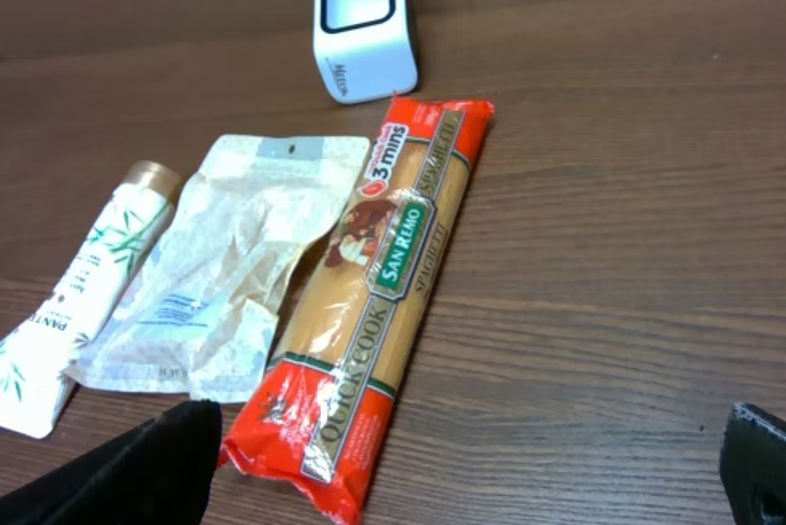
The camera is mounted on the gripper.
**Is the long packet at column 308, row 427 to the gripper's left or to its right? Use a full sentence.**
To grasp the long packet at column 308, row 427, the jaws have to slide left.

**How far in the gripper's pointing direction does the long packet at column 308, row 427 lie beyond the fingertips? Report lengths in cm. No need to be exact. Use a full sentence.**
Depth-wise, along the approach, the long packet at column 308, row 427 lies in front of the fingers by 13 centimeters.

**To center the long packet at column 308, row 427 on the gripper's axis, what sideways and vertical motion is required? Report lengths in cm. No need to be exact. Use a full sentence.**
To center the long packet at column 308, row 427 on the tool axis, the gripper moves 8 centimeters to the left and 13 centimeters down.

